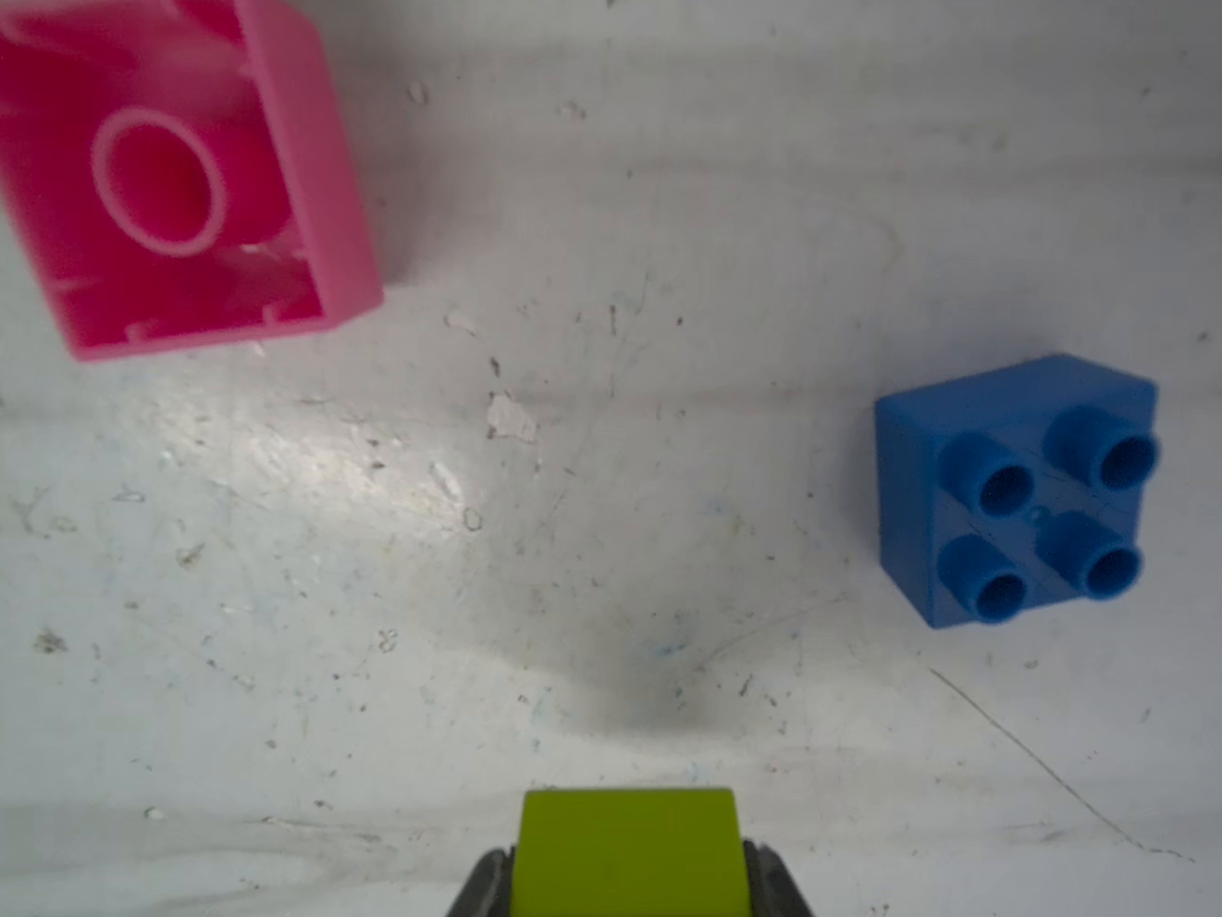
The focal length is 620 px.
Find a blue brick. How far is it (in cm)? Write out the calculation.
Location: (1017, 455)
Endpoints: (1013, 365), (1024, 610)
Apparent size = √((1024 - 1013)² + (610 - 365)²) = 245 px
Physical size ≈ 3.6 cm
Distance = focal length · physical size / apparent size = 620 · 3.6 / 245 = 9.1 cm
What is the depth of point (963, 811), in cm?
14.3
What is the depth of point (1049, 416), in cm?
8.6
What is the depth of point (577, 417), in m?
0.10
